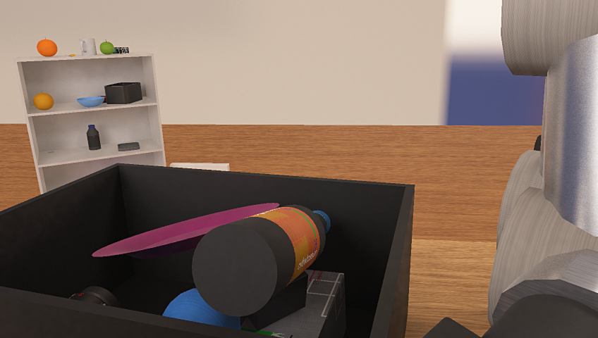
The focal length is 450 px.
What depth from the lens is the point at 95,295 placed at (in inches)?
19.67

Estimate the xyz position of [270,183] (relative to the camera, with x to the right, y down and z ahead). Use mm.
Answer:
(-35, 18, 549)

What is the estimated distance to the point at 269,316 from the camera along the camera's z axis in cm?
41.2

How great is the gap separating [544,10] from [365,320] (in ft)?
1.313

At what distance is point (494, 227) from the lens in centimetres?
238.8

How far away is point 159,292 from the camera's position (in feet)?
2.003

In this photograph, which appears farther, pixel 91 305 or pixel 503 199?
pixel 503 199

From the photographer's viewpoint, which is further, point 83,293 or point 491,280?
point 83,293

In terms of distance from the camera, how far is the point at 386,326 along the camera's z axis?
266mm

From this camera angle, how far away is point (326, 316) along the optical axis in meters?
0.429

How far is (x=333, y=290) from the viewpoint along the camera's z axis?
470mm

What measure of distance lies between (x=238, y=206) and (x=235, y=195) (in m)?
0.015

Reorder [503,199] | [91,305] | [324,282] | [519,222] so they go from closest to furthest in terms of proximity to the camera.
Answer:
[519,222], [91,305], [503,199], [324,282]

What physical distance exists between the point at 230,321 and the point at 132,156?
7.470ft

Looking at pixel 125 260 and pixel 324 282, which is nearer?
pixel 324 282

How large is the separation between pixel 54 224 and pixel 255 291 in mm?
339

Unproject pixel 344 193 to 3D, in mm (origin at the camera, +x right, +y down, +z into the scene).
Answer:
(53, 29, 525)

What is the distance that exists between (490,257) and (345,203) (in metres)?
0.305

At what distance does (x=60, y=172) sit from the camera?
2311 mm

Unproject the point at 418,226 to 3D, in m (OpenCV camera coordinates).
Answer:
(0.644, 0.310, 2.418)

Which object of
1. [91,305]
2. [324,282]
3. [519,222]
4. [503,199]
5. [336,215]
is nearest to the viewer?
[519,222]

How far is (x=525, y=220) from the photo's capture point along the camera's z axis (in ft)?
0.856

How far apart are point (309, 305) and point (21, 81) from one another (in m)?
1.993
